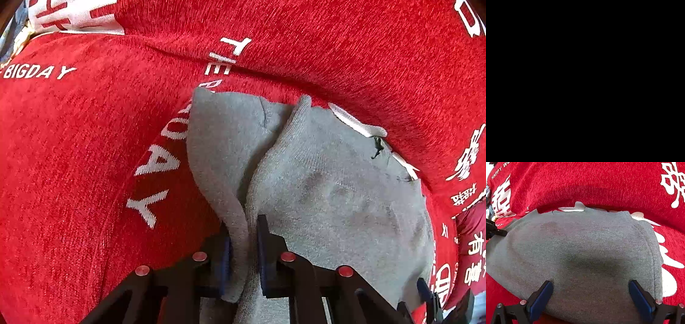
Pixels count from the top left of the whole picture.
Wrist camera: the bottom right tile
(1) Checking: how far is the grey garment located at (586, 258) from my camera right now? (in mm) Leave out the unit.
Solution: 126
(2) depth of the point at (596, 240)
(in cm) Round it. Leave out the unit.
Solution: 15
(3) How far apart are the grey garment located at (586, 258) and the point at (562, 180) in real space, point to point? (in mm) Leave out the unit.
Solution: 268
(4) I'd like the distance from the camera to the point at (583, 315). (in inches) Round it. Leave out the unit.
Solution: 3
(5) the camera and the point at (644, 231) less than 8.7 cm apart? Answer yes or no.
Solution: No.
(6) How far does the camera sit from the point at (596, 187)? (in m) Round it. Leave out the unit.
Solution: 0.23
